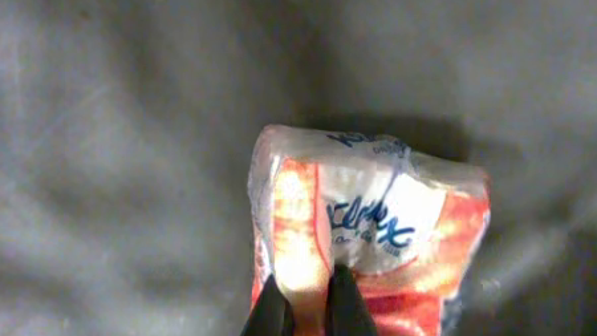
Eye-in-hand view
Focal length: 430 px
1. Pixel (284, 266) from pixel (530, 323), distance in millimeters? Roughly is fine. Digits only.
82
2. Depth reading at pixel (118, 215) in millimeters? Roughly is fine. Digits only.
107
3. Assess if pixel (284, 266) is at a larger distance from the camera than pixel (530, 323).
no
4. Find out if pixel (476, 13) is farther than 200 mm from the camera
no
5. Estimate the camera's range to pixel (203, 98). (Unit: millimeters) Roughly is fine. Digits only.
98
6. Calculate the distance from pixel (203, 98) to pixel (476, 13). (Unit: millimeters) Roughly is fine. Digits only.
65
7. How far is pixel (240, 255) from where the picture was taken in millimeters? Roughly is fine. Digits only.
111
